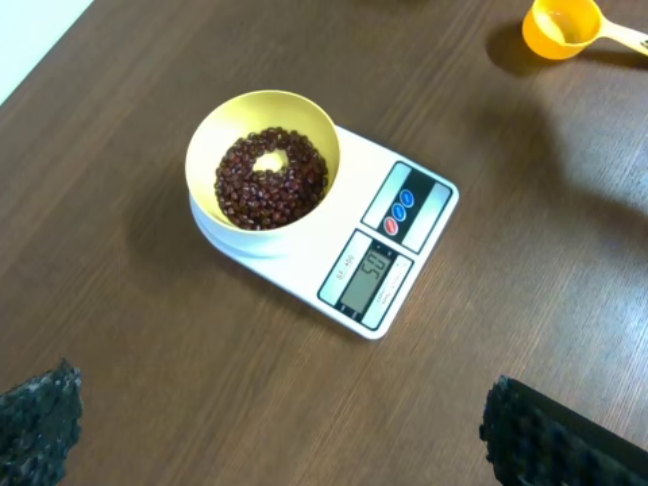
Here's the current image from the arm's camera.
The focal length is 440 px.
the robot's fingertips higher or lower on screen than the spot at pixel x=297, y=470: Higher.
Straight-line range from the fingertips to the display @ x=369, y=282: 27.0 cm.
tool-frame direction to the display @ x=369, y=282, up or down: Down.
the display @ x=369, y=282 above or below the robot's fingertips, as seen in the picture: Above.
